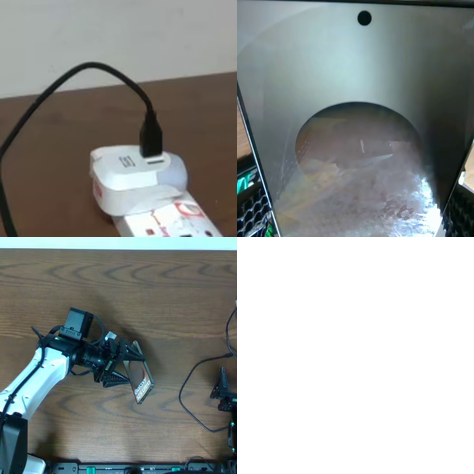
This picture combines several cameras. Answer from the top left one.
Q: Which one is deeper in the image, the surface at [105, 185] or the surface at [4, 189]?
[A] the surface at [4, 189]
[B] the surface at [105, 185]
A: [A] the surface at [4, 189]
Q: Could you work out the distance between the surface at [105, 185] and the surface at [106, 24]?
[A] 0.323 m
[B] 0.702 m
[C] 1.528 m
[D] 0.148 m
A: [A] 0.323 m
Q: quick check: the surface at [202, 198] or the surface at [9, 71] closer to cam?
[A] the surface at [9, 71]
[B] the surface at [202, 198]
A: [B] the surface at [202, 198]
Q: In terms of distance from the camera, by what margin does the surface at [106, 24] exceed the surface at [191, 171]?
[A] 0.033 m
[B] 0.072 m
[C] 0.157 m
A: [C] 0.157 m
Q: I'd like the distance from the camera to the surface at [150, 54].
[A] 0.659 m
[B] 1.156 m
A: [A] 0.659 m
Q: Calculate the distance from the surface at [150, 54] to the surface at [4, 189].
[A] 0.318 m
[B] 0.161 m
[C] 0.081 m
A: [A] 0.318 m
